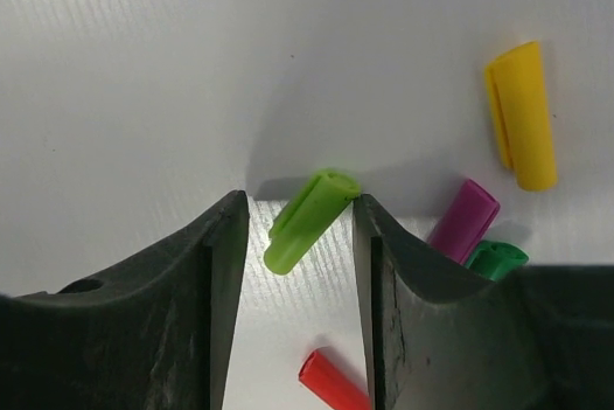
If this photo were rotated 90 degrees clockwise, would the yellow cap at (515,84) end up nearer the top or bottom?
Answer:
Bottom.
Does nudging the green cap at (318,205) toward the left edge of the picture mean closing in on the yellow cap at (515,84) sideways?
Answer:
No.
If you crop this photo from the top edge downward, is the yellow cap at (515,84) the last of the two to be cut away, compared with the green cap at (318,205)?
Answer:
No.
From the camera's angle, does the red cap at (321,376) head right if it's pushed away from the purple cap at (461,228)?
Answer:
No.
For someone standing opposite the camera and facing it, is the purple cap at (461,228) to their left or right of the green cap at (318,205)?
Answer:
Left.
